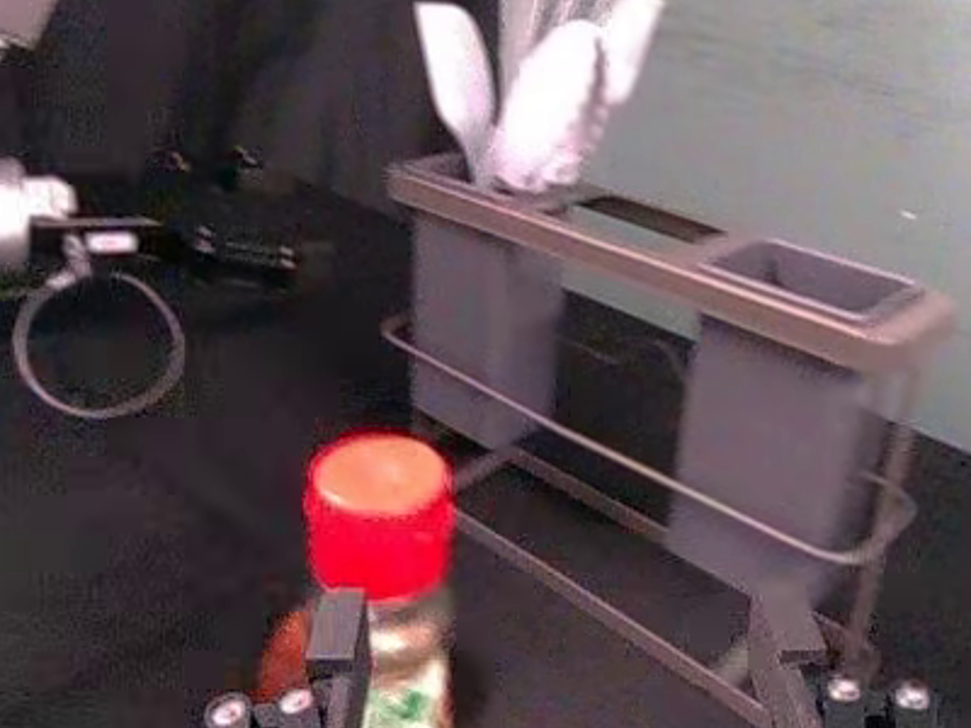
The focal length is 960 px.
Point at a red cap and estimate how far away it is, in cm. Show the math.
Location: (379, 486)
Opposite edges: (375, 432), (386, 597)
Apparent size = sqrt((386 - 375)**2 + (597 - 432)**2) = 165 px
Real size ~ 3.6 cm
Depth = focal length * real size / apparent size = 960 * 3.6 / 165 = 20.9 cm
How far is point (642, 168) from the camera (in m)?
1.027
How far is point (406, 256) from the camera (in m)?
0.739
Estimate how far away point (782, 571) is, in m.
0.338
